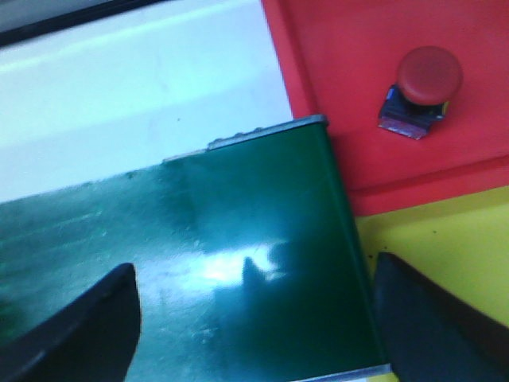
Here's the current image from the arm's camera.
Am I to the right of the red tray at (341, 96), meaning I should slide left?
no

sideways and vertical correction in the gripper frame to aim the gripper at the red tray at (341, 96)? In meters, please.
right by 0.070 meters and up by 0.022 meters

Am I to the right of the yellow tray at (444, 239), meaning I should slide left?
no

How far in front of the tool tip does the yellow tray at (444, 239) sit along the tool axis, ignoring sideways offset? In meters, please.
approx. 0.167 meters

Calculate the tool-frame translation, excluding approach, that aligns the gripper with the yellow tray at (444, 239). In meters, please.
right by 0.142 meters and down by 0.074 meters

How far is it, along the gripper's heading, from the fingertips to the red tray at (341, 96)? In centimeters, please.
approx. 23.5 centimeters

